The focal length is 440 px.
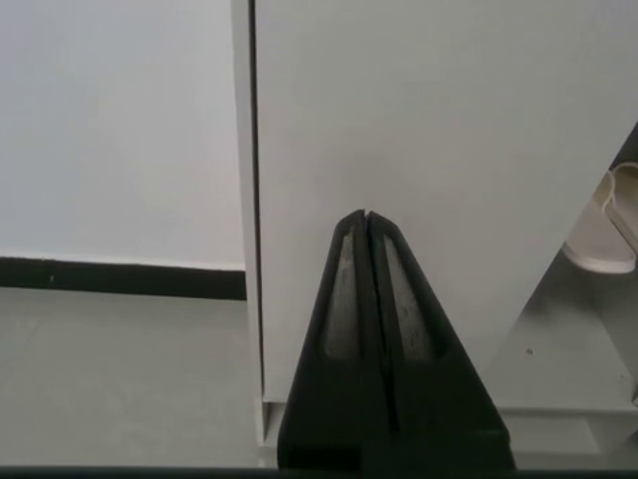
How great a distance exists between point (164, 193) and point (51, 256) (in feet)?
0.81

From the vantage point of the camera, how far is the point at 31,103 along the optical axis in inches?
22.04

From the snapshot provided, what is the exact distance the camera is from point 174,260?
0.73m

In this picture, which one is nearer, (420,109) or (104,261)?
(420,109)

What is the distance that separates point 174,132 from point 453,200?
1.349ft

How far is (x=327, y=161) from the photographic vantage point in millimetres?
277

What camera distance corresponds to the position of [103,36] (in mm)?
505

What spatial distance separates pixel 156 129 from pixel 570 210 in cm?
49.1

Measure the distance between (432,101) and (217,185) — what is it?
433mm

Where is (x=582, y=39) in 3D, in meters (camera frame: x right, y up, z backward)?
(0.142, 0.108, -0.232)

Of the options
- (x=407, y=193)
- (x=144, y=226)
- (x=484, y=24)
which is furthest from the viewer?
(x=144, y=226)

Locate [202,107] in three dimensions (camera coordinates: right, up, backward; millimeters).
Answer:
(-146, 166, -556)

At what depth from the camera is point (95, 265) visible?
729mm

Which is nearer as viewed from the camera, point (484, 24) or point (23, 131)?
point (484, 24)

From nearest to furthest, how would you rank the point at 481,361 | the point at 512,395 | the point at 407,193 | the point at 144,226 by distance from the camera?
the point at 407,193, the point at 481,361, the point at 512,395, the point at 144,226

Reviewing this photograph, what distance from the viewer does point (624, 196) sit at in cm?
47.6

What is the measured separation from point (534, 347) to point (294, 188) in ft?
1.55

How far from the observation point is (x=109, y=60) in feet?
1.71

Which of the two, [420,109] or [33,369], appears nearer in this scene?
[420,109]

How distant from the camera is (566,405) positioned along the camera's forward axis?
53.6 centimetres

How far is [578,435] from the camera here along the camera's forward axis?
638mm

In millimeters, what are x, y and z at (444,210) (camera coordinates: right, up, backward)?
(89, 20, -309)

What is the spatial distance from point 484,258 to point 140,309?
1.968 feet
